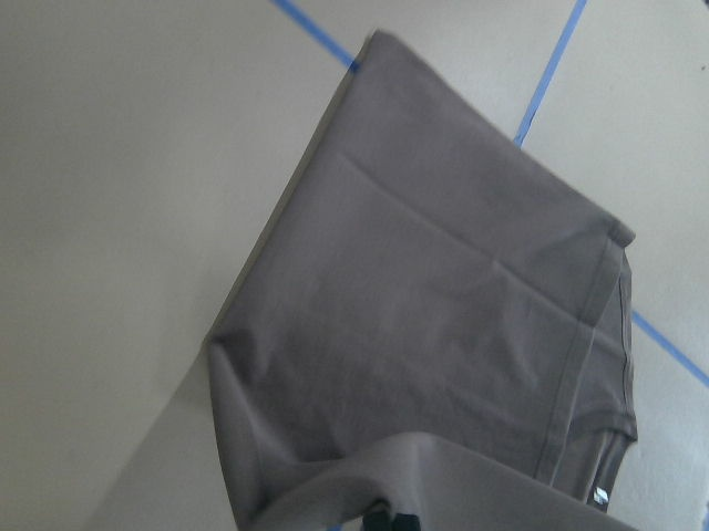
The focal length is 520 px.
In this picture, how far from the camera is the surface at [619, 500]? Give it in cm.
~47.3 cm.
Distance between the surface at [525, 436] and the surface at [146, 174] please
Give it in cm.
~35.4 cm.
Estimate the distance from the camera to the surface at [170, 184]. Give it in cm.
~31.8 cm.
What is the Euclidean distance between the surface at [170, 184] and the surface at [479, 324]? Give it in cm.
~25.6 cm.
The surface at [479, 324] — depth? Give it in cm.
~41.7 cm.
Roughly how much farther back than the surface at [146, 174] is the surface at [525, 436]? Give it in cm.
~11.8 cm.
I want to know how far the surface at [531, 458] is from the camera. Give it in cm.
~43.0 cm.
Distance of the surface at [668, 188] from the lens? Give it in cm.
~54.1 cm.
